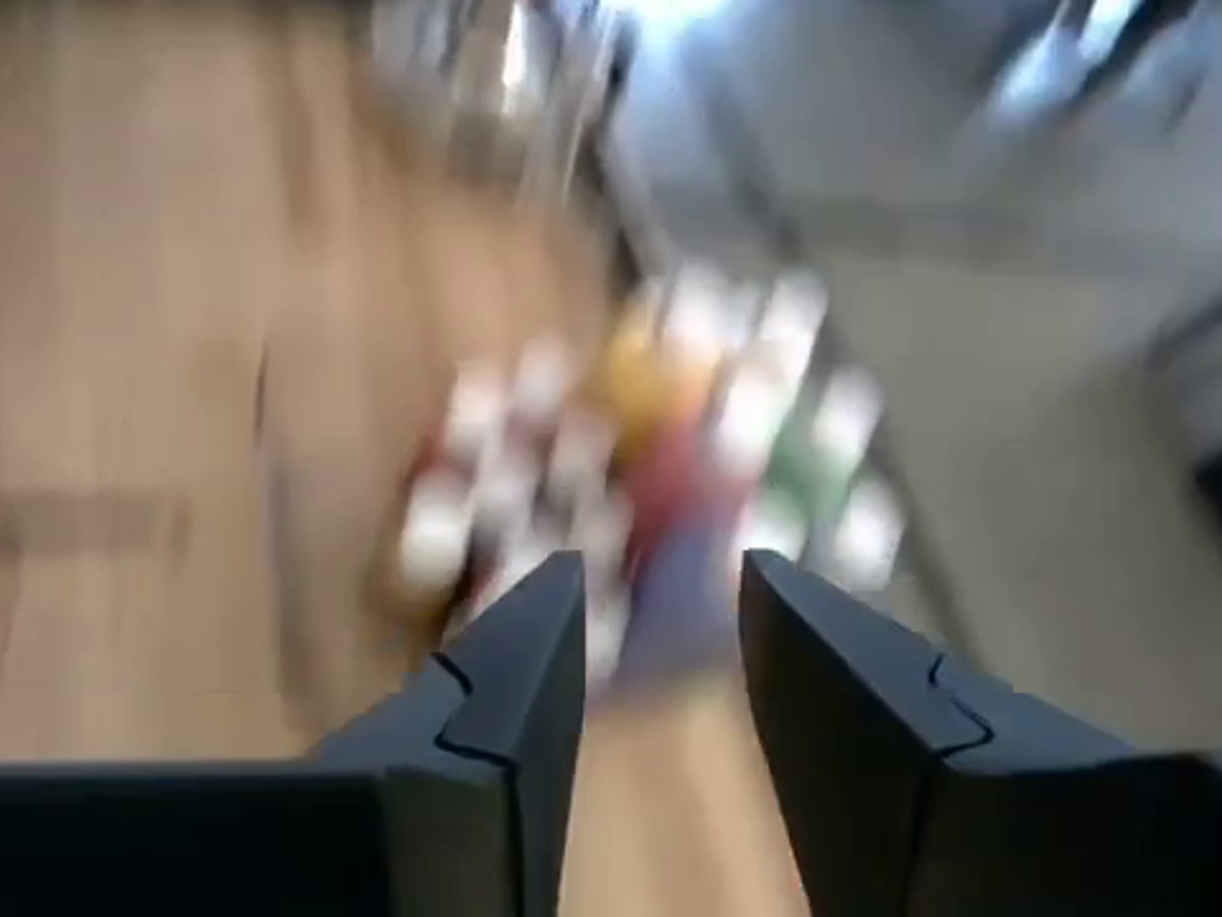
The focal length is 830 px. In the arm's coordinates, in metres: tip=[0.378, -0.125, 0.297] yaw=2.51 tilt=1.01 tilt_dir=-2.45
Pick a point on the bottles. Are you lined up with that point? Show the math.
Bottles: pixel (658, 459)
Where the gripper would land if lowered straight down: (362, 879)
Error right in the picture: about 0.077 m
Error up in the picture: about 0.143 m
Picture right, in the arm's axes = (cos(yaw), sin(yaw)) = (cos(2.51), sin(2.51)) = (-0.807, 0.590)
Picture up, in the arm's axes = (-sin(yaw), cos(yaw)) = (-0.590, -0.807)
Move = error right * picture right + error up * picture up = 0.077 * (-0.807, 0.590) + 0.143 * (-0.590, -0.807) = (-0.147, -0.070) m
New position = tip + move = (0.378, -0.125) + (-0.147, -0.070) = (0.231, -0.195) m
Length of the move = sqrt((-0.147)^2 + (-0.070)^2) = 0.163 m
Lined up (within 0.02 m)? 0.163 >= 0.02, so no
